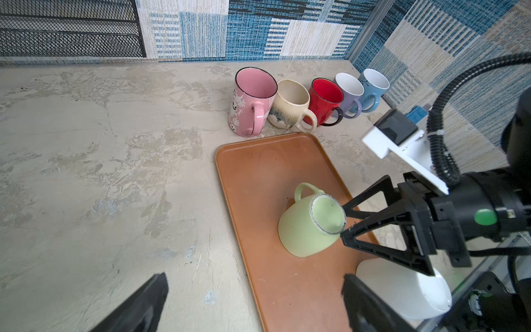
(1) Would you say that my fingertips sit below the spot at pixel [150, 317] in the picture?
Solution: no
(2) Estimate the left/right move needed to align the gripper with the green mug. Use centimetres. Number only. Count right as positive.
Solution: 7.9
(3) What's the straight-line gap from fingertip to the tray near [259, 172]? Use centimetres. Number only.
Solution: 30.5
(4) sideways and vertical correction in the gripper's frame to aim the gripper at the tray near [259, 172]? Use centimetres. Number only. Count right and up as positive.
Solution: [1.3, -11.2]
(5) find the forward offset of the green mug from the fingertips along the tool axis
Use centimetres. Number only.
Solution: 13.7
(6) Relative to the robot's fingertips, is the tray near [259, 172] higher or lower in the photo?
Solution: higher
